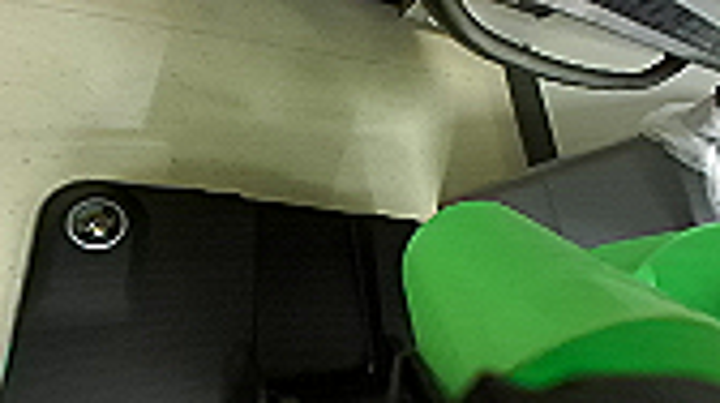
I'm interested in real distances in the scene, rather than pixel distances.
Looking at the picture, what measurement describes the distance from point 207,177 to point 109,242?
394 mm

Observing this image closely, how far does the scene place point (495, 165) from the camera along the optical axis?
1.298m

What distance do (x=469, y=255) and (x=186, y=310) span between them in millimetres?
364

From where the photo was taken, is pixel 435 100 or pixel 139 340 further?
pixel 435 100

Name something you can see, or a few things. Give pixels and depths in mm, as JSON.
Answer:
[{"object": "green bowl", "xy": [516, 285], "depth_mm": 165}]

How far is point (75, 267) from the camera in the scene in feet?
1.309

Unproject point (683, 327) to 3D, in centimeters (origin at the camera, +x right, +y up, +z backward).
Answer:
(11.0, -4.3, -13.2)

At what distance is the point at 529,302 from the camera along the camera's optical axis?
0.508 ft

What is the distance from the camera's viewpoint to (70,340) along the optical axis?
1.258 feet

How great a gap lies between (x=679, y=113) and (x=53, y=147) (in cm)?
104.7

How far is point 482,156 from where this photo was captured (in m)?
1.272

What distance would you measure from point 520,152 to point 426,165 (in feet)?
1.528

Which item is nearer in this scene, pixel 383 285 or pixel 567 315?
pixel 567 315

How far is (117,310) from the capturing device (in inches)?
16.08

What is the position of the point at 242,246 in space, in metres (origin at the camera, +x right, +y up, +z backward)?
(-0.147, -0.056, -0.487)

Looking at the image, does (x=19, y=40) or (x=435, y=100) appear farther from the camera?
(x=435, y=100)

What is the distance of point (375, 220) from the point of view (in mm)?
624

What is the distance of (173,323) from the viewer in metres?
0.427
